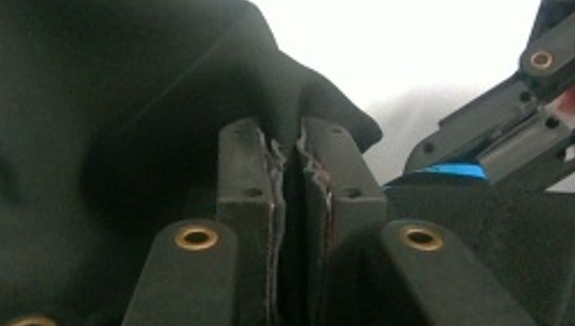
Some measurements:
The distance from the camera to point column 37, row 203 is 14.3 cm.
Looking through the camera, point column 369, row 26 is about 26.3 cm away.
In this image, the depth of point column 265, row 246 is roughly 8.2 cm.
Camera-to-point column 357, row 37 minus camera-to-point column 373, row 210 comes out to 17.4 cm.
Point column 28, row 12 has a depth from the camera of 15.2 cm.
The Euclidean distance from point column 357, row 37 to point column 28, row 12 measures 15.8 cm.
